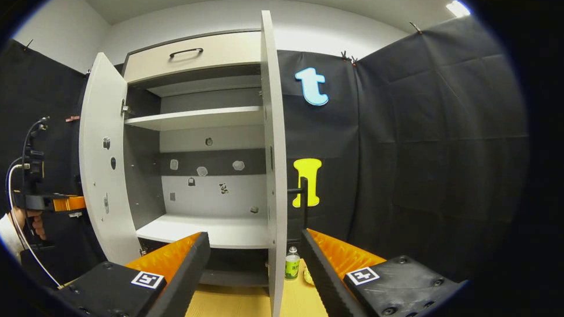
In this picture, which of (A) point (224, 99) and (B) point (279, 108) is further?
(A) point (224, 99)

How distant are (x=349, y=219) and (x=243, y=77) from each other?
0.95 metres

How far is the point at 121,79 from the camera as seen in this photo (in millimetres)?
348

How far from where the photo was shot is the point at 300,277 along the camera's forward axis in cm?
67.5

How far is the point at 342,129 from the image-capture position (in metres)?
0.94

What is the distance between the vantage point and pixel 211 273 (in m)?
0.53

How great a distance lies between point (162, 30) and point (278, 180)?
1413 millimetres

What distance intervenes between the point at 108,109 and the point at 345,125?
3.313ft

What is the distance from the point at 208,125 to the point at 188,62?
0.886ft

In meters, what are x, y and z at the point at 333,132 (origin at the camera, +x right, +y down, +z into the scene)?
(0.269, -0.149, 0.931)

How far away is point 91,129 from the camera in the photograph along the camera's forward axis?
267 mm

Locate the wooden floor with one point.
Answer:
(227, 314)

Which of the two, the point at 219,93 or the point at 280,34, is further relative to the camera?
the point at 280,34

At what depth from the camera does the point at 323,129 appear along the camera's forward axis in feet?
3.03

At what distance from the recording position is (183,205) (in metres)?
0.68

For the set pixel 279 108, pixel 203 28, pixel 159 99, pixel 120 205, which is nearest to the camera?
pixel 279 108

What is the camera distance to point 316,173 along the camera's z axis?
0.93 m

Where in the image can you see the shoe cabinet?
(204, 128)

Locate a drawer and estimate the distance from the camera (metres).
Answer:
(192,61), 0.411 metres

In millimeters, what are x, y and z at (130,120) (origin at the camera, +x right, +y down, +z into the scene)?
(-455, -130, 416)

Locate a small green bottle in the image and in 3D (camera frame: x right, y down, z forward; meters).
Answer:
[292,264], at (0.061, 0.495, 0.653)
